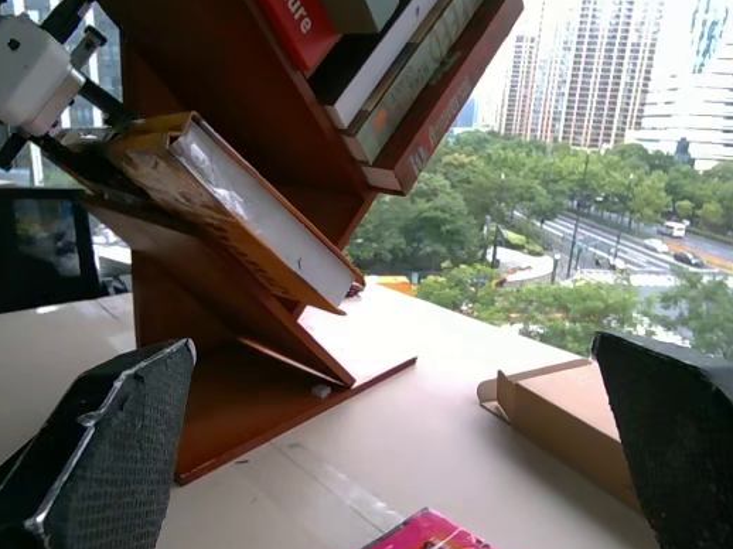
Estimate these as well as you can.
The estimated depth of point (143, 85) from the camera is 41.0 cm.
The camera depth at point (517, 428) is 47.9 cm.
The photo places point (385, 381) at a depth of 55.9 cm.
